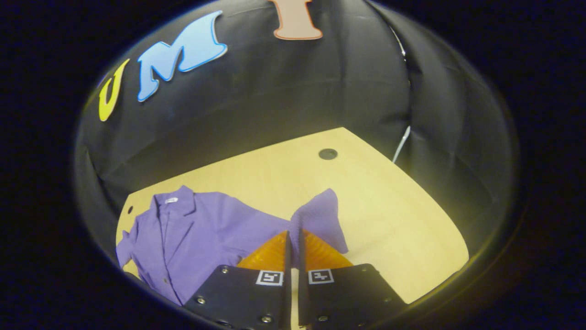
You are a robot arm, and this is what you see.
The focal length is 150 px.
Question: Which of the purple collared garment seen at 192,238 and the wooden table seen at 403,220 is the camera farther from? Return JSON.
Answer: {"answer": "purple collared garment"}

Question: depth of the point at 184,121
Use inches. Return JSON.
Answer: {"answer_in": 13.9}

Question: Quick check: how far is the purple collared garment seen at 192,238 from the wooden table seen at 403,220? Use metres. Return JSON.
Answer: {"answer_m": 0.423}

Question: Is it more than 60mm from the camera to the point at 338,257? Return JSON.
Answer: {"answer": true}

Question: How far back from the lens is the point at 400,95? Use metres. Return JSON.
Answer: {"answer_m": 0.388}

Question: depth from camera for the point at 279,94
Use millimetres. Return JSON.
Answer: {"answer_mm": 396}

